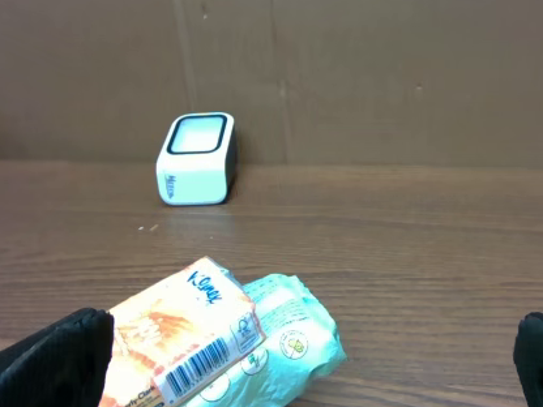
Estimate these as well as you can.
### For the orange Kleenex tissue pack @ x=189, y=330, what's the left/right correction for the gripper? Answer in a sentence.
The left-right offset of the orange Kleenex tissue pack @ x=189, y=330 with respect to the end effector is 53 mm left.

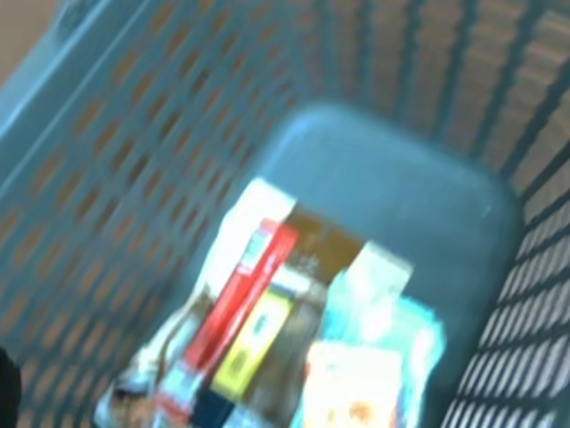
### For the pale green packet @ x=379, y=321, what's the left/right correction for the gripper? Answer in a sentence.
The left-right offset of the pale green packet @ x=379, y=321 with respect to the end effector is 43 mm right.

